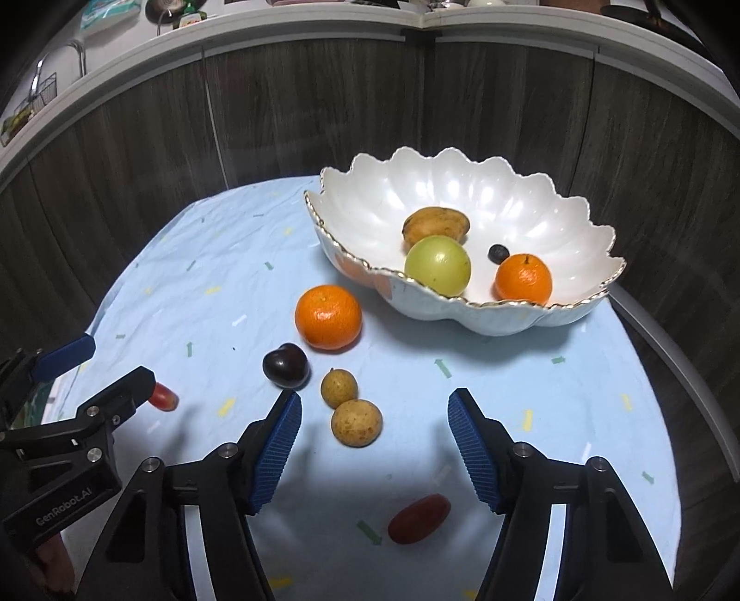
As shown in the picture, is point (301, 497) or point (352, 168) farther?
point (352, 168)

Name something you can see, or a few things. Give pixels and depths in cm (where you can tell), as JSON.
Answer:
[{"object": "dark plum", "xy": [286, 364], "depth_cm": 16.3}, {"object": "white scalloped bowl", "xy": [462, 315], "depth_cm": 15.1}, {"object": "brown longan", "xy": [356, 422], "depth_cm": 13.8}, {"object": "metal rail", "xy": [670, 351]}, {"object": "orange", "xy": [328, 317], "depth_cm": 17.6}]

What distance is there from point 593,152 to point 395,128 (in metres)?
0.42

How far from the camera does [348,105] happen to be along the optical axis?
44.9 cm

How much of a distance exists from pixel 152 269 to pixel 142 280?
0.062 feet

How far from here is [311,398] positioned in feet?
0.55

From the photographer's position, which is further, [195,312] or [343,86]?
[343,86]

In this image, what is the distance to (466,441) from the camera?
9.4 centimetres

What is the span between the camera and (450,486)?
0.13 metres

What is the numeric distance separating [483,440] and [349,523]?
8.8 cm

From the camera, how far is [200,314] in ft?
0.71

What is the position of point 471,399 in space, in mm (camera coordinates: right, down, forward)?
(39, 32, 105)

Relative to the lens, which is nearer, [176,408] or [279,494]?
[279,494]

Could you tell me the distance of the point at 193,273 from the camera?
254 millimetres

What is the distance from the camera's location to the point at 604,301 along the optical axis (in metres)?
0.21

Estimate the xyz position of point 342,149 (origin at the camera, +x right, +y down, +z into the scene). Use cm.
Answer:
(-6.6, -35.0, 51.3)

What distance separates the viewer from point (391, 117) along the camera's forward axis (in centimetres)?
50.5

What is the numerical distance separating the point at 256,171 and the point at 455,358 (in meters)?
0.50
